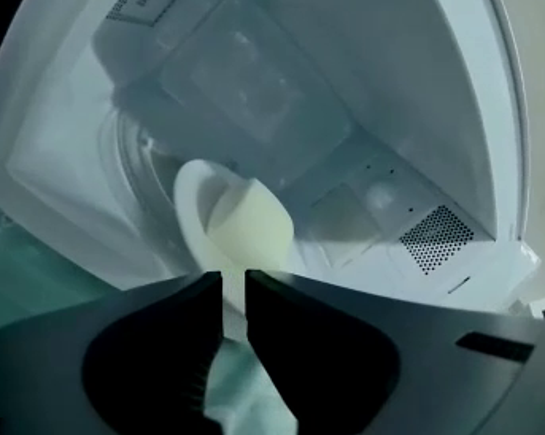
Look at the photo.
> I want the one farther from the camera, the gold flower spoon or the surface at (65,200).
not visible
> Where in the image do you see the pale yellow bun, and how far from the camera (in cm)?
(248,226), 16.1 cm
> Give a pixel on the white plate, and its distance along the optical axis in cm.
(194,208), 15.0 cm
